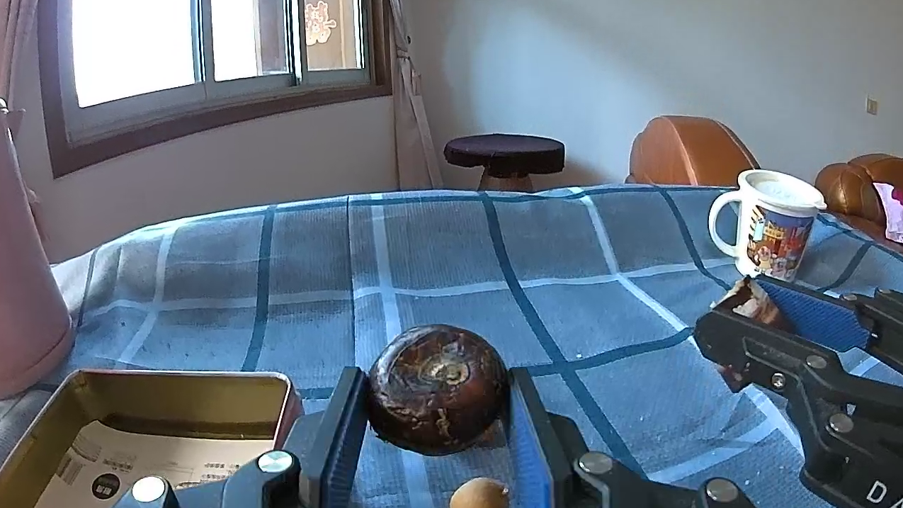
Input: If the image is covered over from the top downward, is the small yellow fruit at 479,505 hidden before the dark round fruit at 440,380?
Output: no
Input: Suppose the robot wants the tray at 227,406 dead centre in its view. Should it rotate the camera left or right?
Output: left
